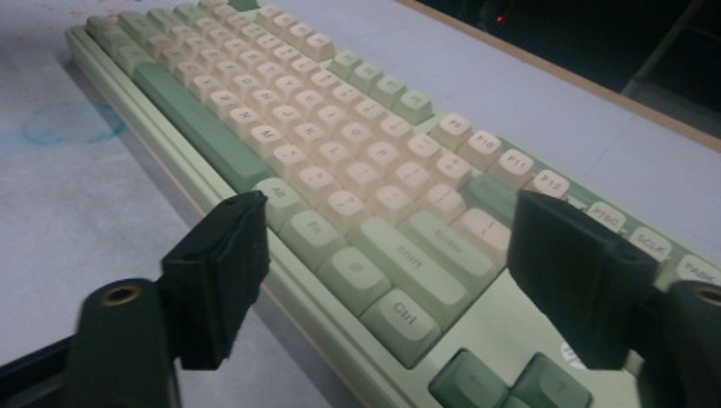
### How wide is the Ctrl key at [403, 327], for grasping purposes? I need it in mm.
About 22 mm, judging by the image.

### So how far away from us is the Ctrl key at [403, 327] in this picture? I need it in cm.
11.9 cm from the camera.

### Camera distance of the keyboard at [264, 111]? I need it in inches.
Somewhere near 7.6 in.

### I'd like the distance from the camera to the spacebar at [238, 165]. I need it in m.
Its depth is about 0.160 m.

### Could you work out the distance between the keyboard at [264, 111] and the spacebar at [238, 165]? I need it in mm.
They're about 47 mm apart.

